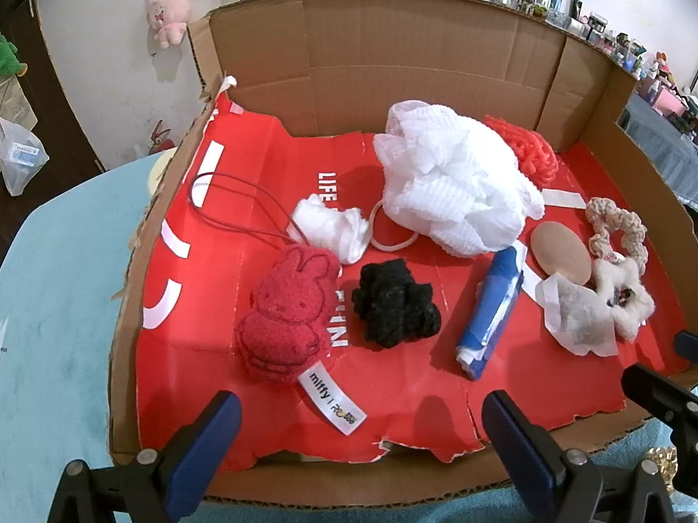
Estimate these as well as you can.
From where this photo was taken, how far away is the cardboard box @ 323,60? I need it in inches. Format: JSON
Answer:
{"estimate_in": 6.7}
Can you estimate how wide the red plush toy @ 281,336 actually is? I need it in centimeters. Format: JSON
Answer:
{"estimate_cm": 3.6}
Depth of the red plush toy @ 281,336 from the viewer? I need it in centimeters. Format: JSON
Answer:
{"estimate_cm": 12.6}
